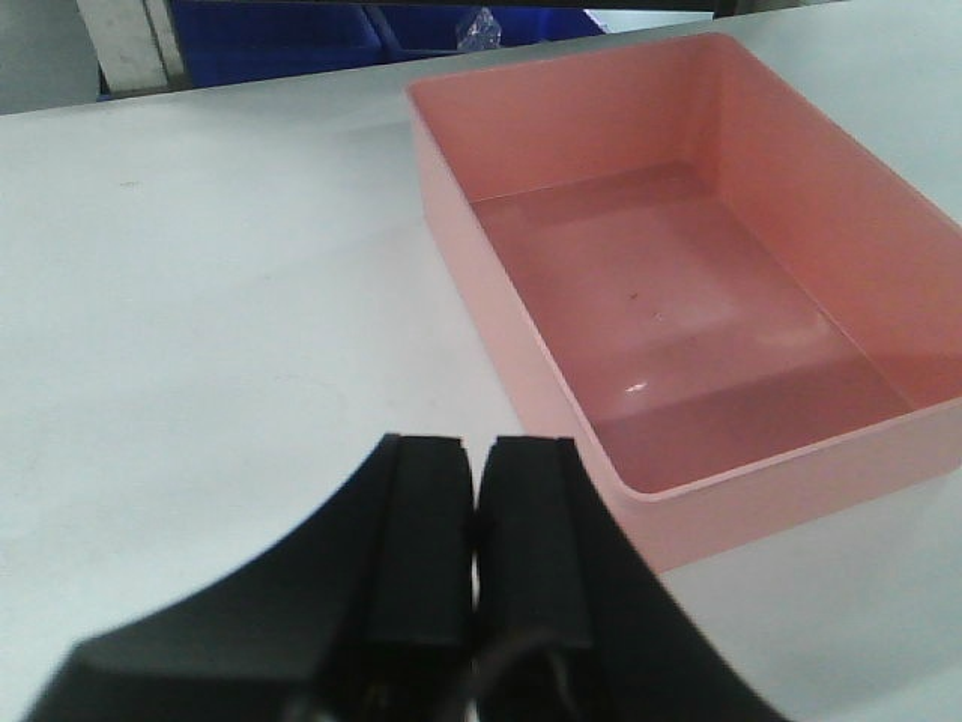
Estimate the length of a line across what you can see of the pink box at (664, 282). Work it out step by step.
Real span: about 23.6 cm
Opposite edges: (487, 344), (918, 194)
Span in pixels = sqrt((918 - 487)^2 + (344 - 194)^2) = 456 px
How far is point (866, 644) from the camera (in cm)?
32.9
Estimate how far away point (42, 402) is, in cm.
39.6
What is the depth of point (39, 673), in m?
0.315
